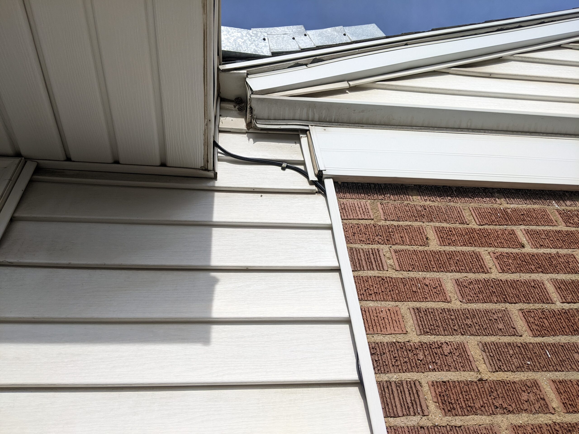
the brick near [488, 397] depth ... 73.3 centimetres
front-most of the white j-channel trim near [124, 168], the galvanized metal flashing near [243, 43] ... the white j-channel trim
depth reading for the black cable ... 101.1 centimetres
